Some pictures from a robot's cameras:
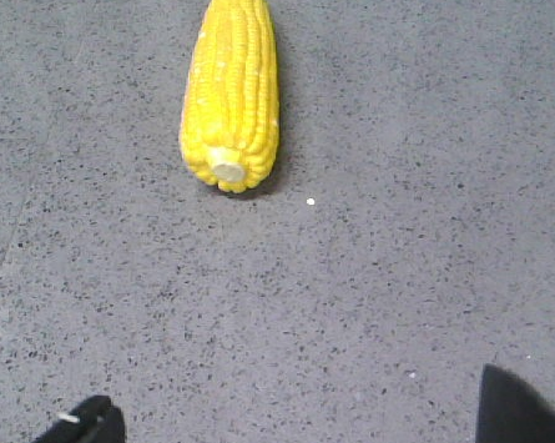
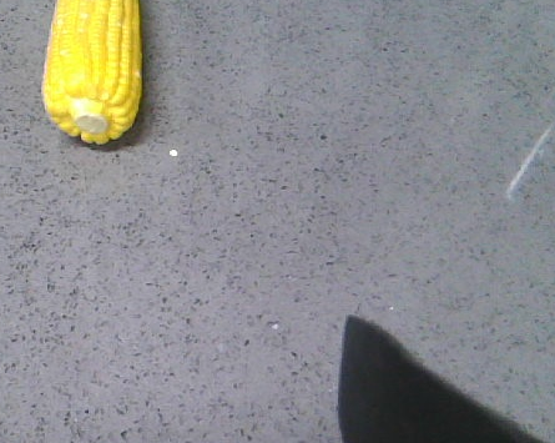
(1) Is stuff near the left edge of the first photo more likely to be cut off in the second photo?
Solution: yes
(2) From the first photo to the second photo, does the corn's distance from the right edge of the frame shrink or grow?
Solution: grow
